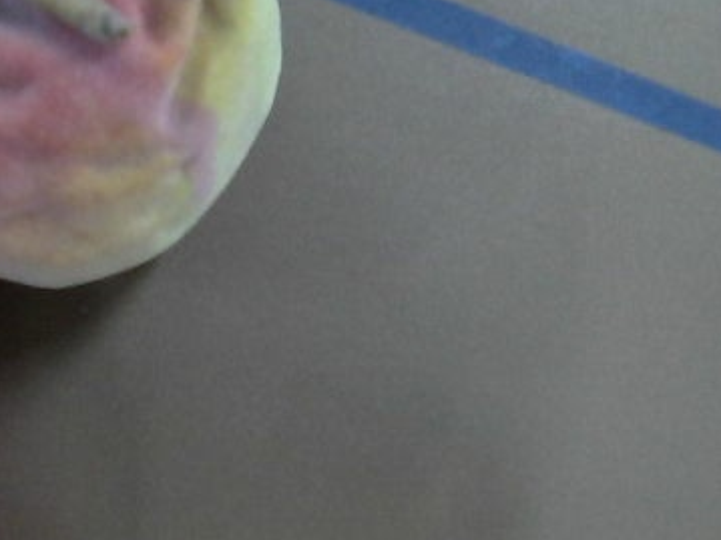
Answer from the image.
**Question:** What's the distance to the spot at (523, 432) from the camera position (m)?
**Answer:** It's roughly 0.217 meters from the lens.

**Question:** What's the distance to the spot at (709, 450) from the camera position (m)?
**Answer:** About 0.226 meters from the camera.

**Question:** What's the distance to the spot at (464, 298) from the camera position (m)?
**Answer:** It's 0.218 meters away.

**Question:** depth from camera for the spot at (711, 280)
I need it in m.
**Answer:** Roughly 0.233 meters.

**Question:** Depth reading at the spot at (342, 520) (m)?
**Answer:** That's 0.205 meters.

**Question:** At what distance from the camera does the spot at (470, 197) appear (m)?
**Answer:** 0.222 meters or so.

